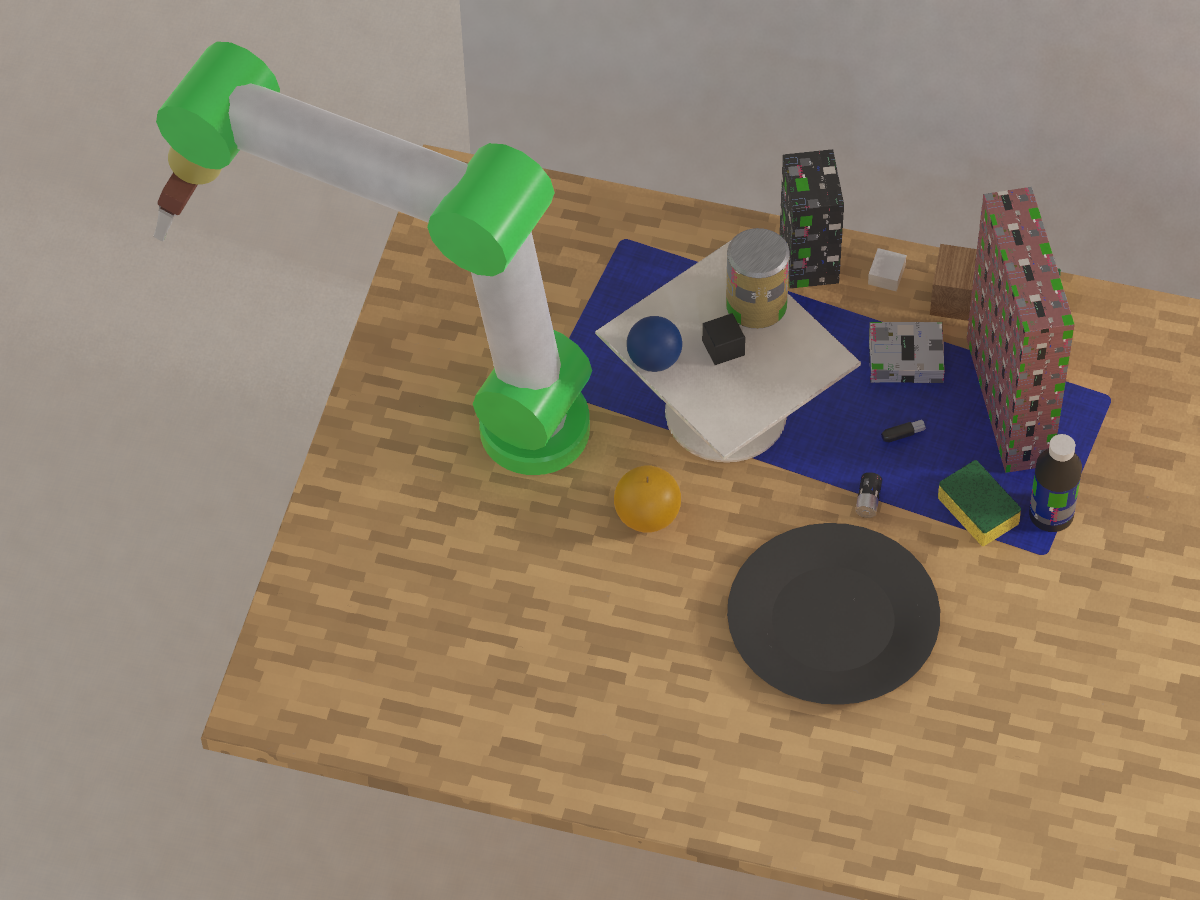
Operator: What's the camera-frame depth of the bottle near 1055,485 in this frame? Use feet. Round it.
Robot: 14ft
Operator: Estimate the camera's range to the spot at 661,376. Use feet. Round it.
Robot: 14ft
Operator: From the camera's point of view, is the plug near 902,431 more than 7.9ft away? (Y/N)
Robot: Y
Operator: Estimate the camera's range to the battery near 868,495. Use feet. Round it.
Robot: 14ft
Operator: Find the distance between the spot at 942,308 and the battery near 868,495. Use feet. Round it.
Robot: 1ft
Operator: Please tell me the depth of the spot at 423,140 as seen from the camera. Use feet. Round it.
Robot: 18ft
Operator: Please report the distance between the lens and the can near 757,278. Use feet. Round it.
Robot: 14ft
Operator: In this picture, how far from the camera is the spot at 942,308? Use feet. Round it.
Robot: 15ft
